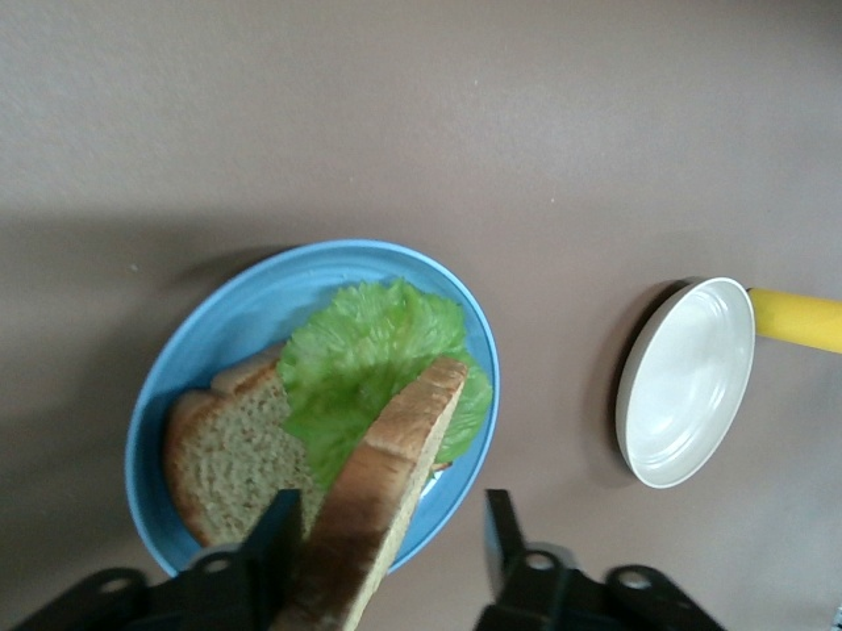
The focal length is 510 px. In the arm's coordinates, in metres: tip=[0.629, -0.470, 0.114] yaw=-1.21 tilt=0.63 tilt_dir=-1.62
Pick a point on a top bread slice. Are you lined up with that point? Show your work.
Top bread slice: at (375, 508)
Going straight down, the gripper lands at: (291, 402)
Offset right in the picture ≈ -0.014 m (measured parallel to the ground, though from here the point appears right of the landing spot)
Offset up in the picture ≈ 0.019 m (measured parallel to the ground, though from here the point appears below the landing spot)
Picture right, in the arm's axes = (cos(yaw), sin(yaw)) = (cos(-1.21), sin(-1.21)) = (0.353, -0.936)
Picture up, in the arm's axes = (-sin(yaw), cos(yaw)) = (0.936, 0.353)
Move = offset right × picture right + offset up × picture up = -0.014 × (0.353, -0.936) + 0.019 × (0.936, 0.353) = (0.013, 0.020) m
New position = tip + move = (0.629, -0.470) + (0.013, 0.020) = (0.642, -0.450) m
Distance to move = √(0.013² + 0.020²) = 0.024 m
Lined up (within 0.02 m)? 0.024 ≥ 0.02, so no
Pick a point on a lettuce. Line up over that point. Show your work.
Lettuce: at (362, 375)
Going straight down, the gripper lands at: (291, 402)
Offset right in the picture ≈ 0.035 m
Offset up in the picture ≈ 0.006 m
Picture right, in the arm's axes = (cos(yaw), sin(yaw)) = (cos(-1.21), sin(-1.21)) = (0.353, -0.936)
Picture up, in the arm's axes = (-sin(yaw), cos(yaw)) = (0.936, 0.353)
Move = offset right × picture right + offset up × picture up = 0.035 × (0.353, -0.936) + 0.006 × (0.936, 0.353) = (0.018, -0.031) m
New position = tip + move = (0.629, -0.470) + (0.018, -0.031) = (0.647, -0.501) m
Distance to move = √(0.018² + (-0.031)²) = 0.036 m
Lined up already (within 0.02 m)? 0.036 ≥ 0.02, so no
